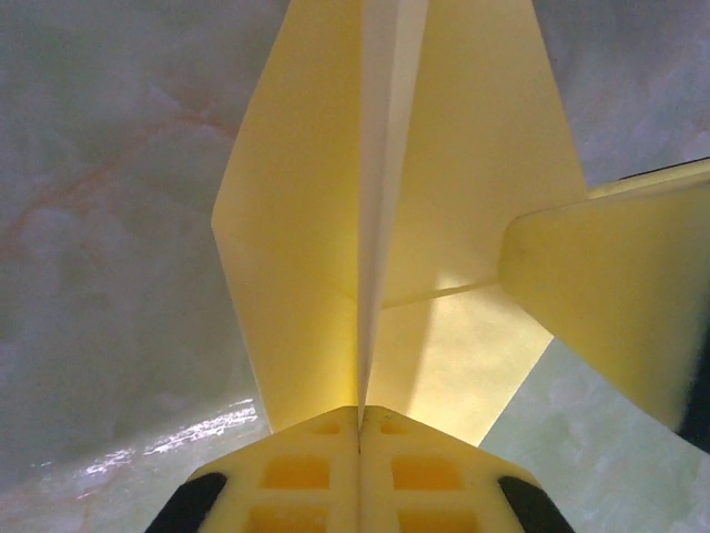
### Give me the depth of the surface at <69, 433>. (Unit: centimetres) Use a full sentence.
Seen from the camera, the surface at <69, 433> lies at a depth of 9.4 cm.

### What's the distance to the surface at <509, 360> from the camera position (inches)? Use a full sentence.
The surface at <509, 360> sits 5.4 in from the camera.

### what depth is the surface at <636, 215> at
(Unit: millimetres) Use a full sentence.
Relative to the camera, the surface at <636, 215> sits at a depth of 64 mm.

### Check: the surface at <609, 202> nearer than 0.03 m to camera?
no

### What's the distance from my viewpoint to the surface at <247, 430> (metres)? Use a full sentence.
The camera is separated from the surface at <247, 430> by 0.111 m.

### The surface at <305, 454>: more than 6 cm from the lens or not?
yes

